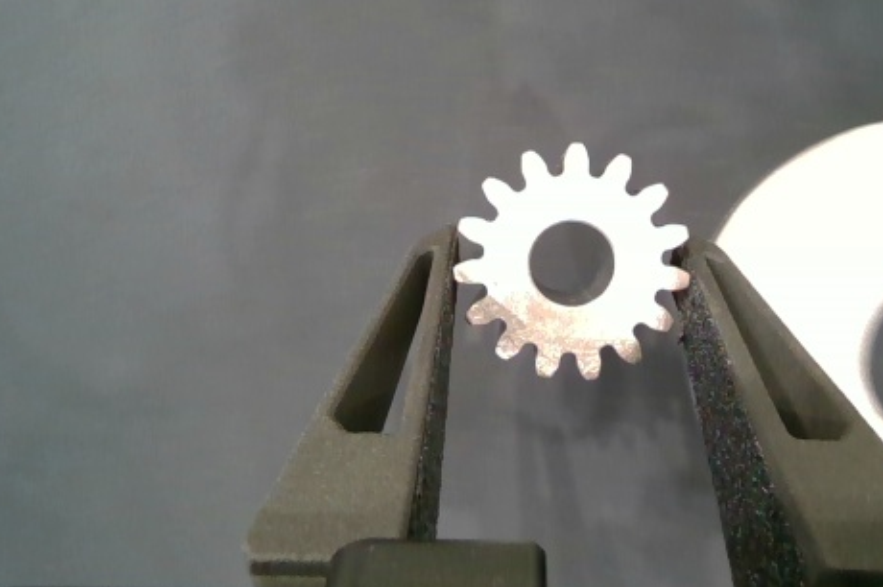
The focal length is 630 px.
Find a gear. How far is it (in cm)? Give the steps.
Position in the image: (561, 198)
Edges: (568, 351), (577, 144)
Apparent span = sqrt((577 - 568)**2 + (351 - 144)**2) = 207 px
Real span ~ 3.7 cm
Distance from the camera = focal length * real span / apparent span = 630 * 3.7 / 207 = 11.3 cm
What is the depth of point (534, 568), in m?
0.061
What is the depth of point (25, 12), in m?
0.199
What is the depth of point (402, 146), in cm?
19.7
